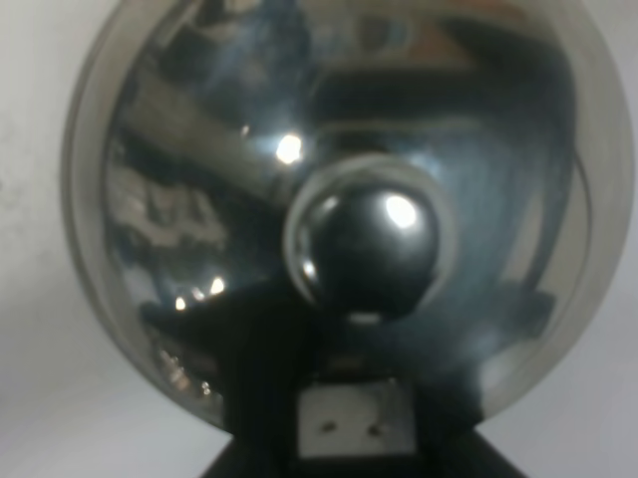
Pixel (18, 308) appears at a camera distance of 20 centimetres.
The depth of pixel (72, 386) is 23 centimetres.
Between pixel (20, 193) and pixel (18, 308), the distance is 4 centimetres.
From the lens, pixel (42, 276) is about 20 centimetres away.
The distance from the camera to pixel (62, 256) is 20 centimetres.
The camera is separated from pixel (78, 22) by 16 centimetres.
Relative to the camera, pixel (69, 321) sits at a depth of 21 centimetres.
